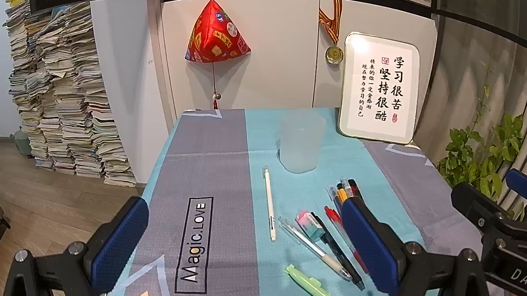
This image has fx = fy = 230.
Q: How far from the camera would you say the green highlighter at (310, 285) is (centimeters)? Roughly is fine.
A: 22 centimeters.
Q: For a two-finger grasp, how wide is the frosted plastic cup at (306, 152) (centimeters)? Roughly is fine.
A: 7 centimeters.
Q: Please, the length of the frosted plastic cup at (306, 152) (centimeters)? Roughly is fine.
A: 11 centimeters.
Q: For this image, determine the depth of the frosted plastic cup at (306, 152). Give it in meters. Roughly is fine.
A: 0.38 meters.
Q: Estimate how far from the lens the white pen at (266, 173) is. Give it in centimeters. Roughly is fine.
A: 40 centimeters.
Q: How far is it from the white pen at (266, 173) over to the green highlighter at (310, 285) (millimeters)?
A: 214 millimeters.
